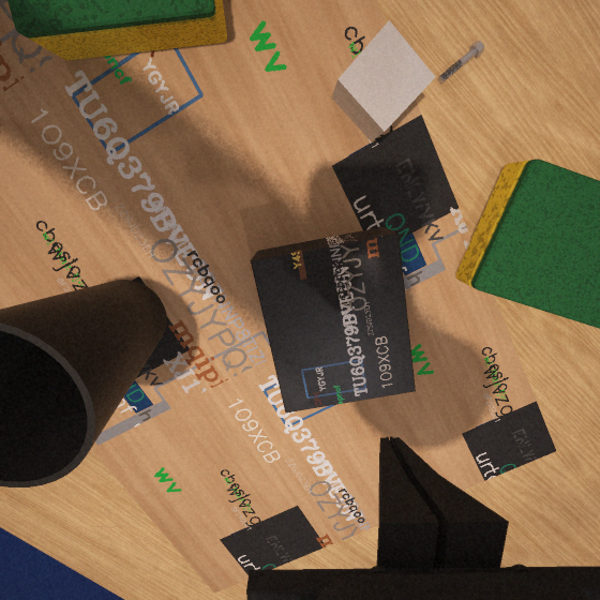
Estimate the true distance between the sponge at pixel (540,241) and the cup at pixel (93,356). About 23.1cm
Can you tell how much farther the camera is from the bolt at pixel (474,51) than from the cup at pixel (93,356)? About 4.9cm
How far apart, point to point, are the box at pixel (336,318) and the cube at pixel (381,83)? About 12.0cm
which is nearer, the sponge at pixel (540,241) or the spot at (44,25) The spot at (44,25)
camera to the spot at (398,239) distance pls About 18.6cm
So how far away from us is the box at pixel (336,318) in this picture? About 19.8cm
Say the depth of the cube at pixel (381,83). About 16.9cm
